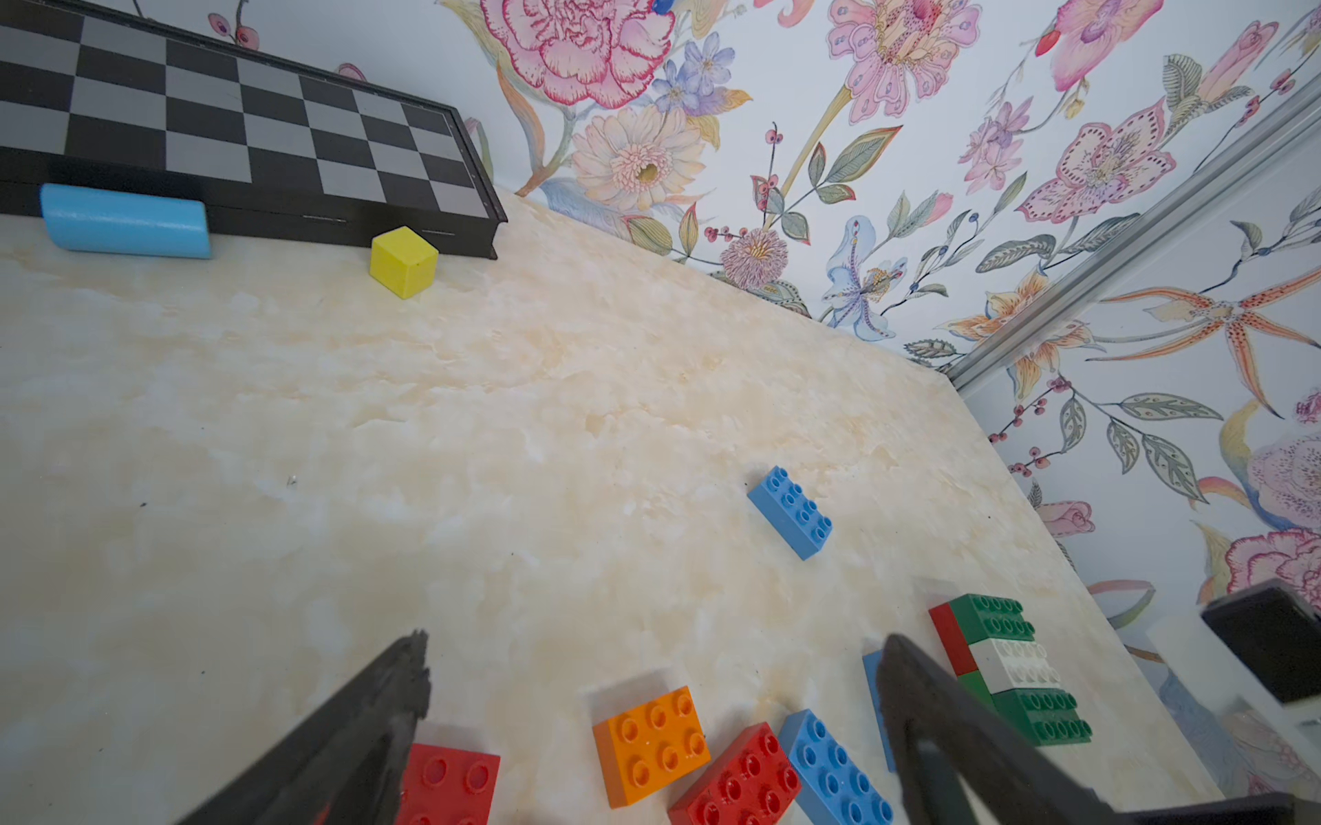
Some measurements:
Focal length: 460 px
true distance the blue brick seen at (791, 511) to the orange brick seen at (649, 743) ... 7.5 inches
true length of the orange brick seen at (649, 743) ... 1.9 inches
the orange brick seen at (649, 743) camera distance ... 8.3 inches
